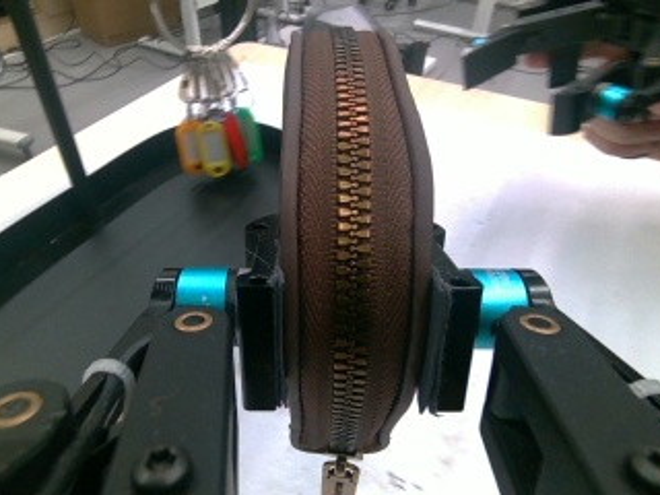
Question: Can the hand, opened 1 cm, get around the brown zip pouch? Return a boolean.
Answer: False

Question: What's the biggest dimension of the brown zip pouch? (in cm)
Answer: 9.4

Question: Let me know the depth of the brown zip pouch. (in cm)
Answer: 8.1

